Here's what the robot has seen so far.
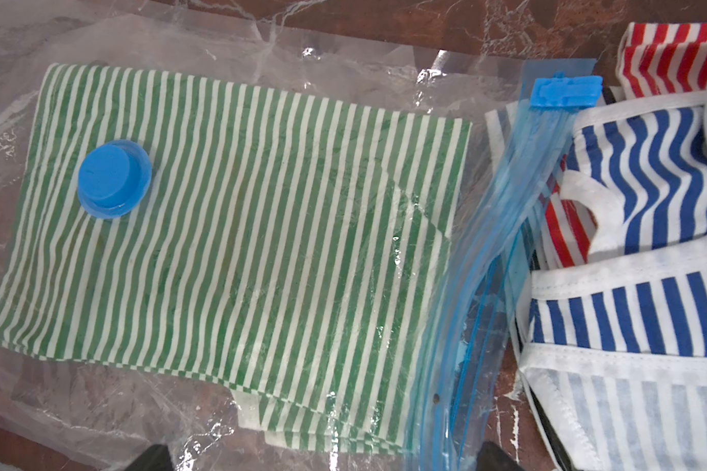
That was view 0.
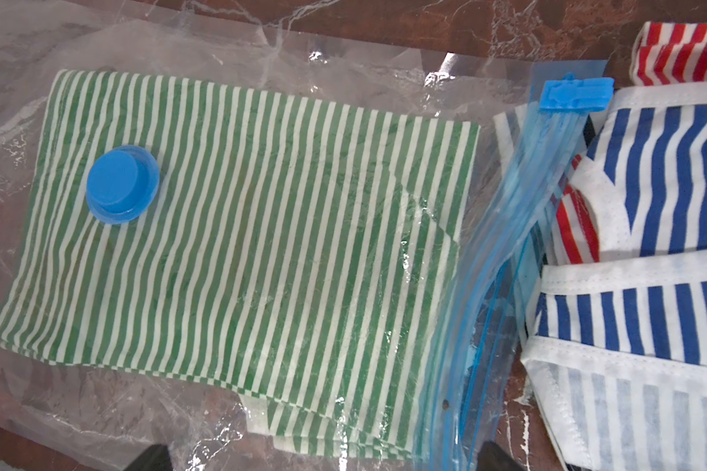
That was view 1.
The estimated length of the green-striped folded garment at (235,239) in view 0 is 29.2 centimeters.
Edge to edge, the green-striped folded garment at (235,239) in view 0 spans 18.9 centimeters.
